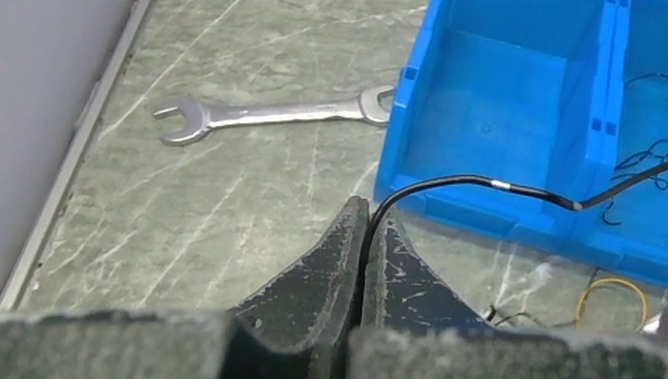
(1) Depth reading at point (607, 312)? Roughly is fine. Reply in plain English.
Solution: Along the camera's viewing axis, point (607, 312) is 466 mm out.
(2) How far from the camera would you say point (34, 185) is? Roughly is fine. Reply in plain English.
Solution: Point (34, 185) is at a depth of 545 mm.
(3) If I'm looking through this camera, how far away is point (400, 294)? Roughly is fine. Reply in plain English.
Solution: Point (400, 294) has a depth from the camera of 88 mm.
